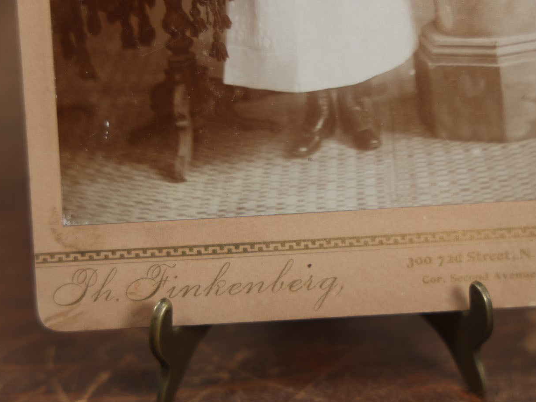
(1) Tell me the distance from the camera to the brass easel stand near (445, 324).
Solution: About 17.9 centimeters
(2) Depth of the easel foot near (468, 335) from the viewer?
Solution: About 16.9 centimeters
